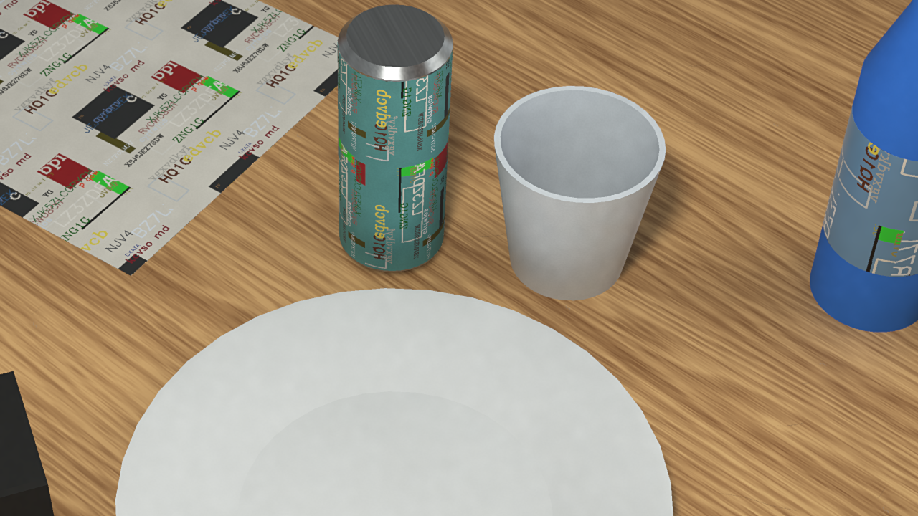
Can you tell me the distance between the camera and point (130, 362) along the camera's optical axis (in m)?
0.913

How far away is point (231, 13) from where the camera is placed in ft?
3.598

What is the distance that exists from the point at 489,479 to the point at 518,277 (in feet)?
0.425

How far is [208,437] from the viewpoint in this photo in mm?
870

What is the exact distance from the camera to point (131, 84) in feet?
3.448

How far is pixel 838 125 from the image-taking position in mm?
1051

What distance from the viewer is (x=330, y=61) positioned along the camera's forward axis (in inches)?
42.16

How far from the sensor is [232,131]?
1.028 m

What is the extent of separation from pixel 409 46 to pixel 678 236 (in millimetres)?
195

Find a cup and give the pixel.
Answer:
(574, 163)

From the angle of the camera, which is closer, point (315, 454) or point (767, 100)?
point (315, 454)

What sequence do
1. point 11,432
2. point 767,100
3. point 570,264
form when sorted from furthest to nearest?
point 767,100 → point 570,264 → point 11,432

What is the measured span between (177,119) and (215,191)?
0.198ft

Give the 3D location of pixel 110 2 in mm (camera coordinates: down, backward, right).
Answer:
(-146, -1099, -199)

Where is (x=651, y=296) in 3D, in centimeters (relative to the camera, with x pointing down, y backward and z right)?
(1.9, -95.7, 9.6)

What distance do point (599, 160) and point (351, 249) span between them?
0.132 metres

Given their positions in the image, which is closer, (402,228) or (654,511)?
(654,511)

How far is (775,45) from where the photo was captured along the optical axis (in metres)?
1.097
